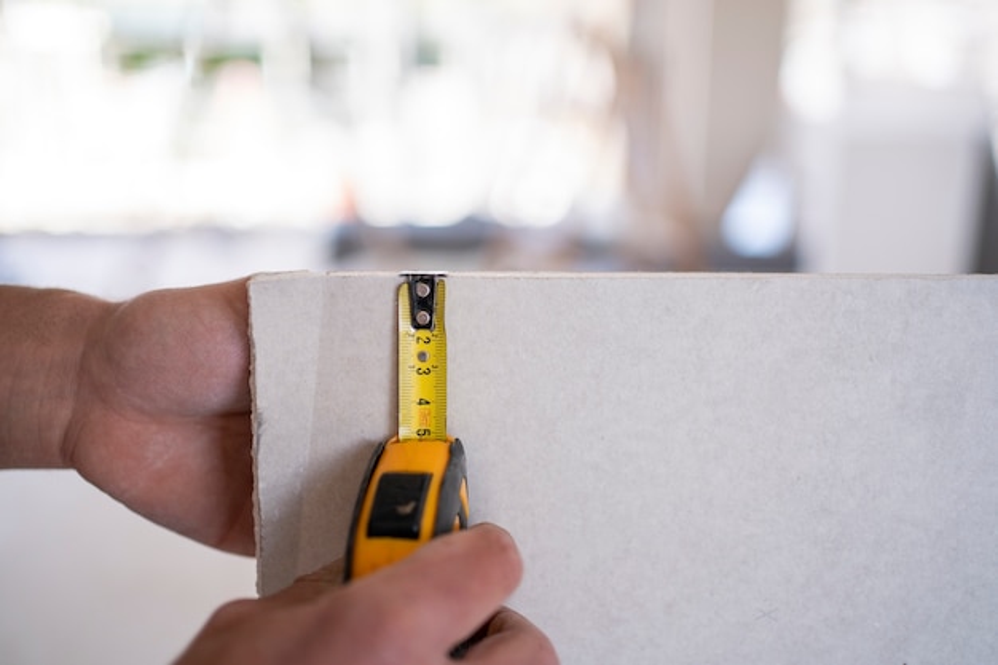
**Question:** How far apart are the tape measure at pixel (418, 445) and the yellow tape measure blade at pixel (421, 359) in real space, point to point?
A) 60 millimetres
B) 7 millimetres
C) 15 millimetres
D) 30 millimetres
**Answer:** D

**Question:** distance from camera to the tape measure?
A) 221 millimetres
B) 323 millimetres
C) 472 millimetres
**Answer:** B

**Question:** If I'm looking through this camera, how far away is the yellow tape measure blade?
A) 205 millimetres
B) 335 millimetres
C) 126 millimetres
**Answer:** B

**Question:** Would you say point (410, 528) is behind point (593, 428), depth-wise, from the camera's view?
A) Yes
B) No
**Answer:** B

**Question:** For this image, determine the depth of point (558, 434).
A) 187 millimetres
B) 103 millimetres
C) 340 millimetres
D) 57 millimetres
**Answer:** C

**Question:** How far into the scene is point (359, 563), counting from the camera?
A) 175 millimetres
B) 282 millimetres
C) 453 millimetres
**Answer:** B

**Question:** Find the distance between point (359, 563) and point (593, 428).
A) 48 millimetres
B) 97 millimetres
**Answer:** B

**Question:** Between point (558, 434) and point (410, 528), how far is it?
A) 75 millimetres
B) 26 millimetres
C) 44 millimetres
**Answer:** A

